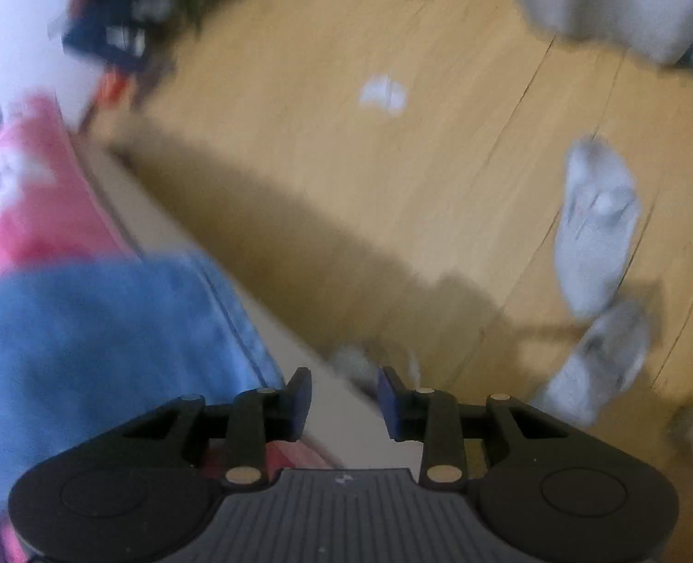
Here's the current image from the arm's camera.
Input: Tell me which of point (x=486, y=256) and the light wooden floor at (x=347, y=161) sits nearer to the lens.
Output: point (x=486, y=256)
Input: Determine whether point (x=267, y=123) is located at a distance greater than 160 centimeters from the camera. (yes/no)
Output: No
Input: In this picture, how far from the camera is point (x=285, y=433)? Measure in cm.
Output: 9
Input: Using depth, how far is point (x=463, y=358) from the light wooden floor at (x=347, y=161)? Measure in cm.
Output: 39
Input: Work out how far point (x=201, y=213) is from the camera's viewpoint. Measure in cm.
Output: 74
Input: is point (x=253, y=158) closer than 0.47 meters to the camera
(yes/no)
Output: No
